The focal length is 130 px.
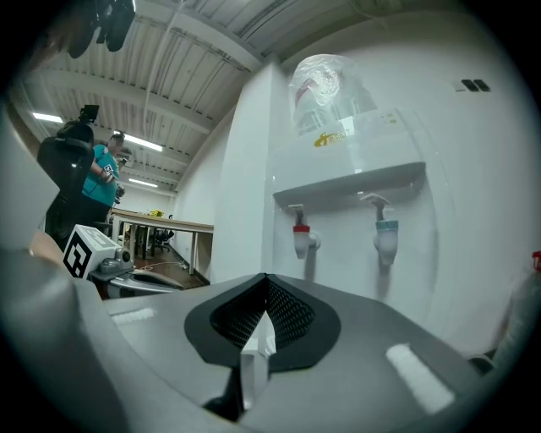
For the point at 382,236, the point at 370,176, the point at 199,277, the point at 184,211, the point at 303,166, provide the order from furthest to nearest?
the point at 184,211
the point at 199,277
the point at 303,166
the point at 370,176
the point at 382,236

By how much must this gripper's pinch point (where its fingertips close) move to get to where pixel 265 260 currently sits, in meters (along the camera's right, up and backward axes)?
(0.000, -0.041, -0.137)

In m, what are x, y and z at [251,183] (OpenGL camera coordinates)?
(-0.092, 0.153, -0.637)

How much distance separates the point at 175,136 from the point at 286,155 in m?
3.54

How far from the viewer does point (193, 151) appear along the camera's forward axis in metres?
2.98

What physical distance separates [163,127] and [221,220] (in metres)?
3.05

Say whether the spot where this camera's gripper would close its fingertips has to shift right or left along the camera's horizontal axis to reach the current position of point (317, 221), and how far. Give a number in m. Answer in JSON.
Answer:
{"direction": "right", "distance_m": 0.091}

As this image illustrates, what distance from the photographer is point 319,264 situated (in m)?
0.20

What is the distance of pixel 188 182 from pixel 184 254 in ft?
5.81

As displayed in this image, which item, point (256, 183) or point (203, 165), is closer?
point (256, 183)

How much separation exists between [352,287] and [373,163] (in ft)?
0.58

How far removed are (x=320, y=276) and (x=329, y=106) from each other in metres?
0.36

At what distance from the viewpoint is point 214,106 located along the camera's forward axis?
178.7cm

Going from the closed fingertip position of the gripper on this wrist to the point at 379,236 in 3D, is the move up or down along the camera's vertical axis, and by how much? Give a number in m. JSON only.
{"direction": "up", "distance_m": 0.028}

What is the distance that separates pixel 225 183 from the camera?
2.808 ft

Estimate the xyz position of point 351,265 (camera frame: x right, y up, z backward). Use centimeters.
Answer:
(12.3, -7.9, -16.4)

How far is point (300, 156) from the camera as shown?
0.22m

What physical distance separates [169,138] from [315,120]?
144.51 inches

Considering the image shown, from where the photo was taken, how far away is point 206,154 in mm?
2201

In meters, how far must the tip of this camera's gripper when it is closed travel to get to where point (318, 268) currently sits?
0.14

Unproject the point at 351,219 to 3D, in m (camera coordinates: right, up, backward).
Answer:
(0.126, -0.009, -0.176)

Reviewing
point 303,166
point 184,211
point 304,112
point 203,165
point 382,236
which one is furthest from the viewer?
point 184,211

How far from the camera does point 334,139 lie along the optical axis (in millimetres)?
174

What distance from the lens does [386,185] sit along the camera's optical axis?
0.14 metres

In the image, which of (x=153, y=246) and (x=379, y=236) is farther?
(x=153, y=246)

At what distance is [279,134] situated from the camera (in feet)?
2.29

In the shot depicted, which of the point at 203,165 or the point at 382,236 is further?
the point at 203,165
